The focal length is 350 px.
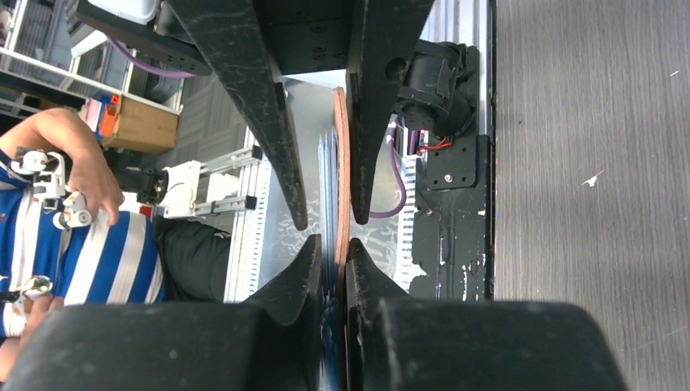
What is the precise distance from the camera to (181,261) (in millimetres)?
929

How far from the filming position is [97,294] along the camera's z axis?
875 millimetres

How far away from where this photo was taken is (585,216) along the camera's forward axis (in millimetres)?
363

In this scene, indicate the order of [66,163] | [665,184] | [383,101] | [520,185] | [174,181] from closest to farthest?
[383,101]
[665,184]
[520,185]
[66,163]
[174,181]

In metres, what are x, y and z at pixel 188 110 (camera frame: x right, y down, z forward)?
(-1.452, -0.853, 3.342)

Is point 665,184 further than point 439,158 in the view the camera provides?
No

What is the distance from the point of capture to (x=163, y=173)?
93.6 cm

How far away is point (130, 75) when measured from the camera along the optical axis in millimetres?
3228

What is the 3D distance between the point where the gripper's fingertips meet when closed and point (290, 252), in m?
0.531

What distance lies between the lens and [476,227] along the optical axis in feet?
1.433

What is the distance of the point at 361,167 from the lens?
0.476 ft

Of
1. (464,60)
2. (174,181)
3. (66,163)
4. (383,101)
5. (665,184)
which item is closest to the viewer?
(383,101)

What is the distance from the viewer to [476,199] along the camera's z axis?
0.443 m

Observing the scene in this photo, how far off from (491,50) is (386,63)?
431 millimetres

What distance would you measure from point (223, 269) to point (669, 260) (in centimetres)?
79.5

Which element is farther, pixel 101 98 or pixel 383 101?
pixel 101 98

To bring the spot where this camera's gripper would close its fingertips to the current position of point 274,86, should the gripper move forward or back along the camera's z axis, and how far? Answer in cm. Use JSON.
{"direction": "back", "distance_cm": 3.0}

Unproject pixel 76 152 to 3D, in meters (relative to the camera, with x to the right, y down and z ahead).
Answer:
(-0.596, -0.107, 0.787)

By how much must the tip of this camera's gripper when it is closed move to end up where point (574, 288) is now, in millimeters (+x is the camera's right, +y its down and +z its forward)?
(243, 73, 209)

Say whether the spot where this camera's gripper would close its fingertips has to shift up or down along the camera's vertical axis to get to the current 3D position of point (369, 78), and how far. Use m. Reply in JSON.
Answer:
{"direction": "up", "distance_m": 0.059}

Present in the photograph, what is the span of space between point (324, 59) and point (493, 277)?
35.9 centimetres

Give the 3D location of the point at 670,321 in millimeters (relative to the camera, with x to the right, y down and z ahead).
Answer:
(290, 106, 306)

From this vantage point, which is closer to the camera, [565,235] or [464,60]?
[565,235]

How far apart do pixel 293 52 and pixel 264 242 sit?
2.013ft

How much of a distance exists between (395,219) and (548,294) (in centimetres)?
21.7

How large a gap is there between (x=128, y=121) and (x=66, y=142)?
9.063ft

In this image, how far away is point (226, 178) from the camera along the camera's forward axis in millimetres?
888
